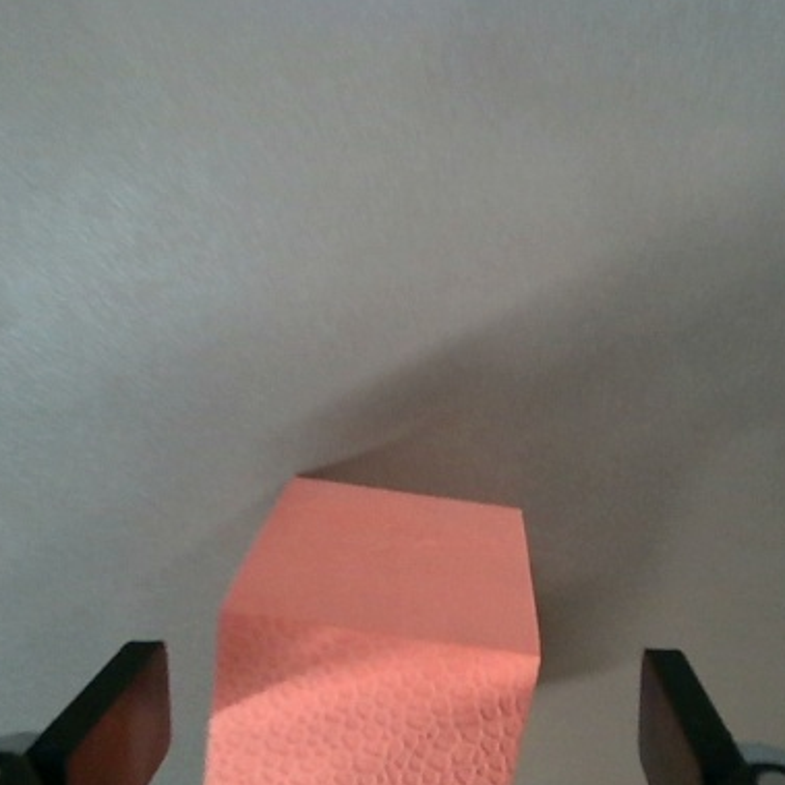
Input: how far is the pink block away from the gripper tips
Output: 0.9 inches
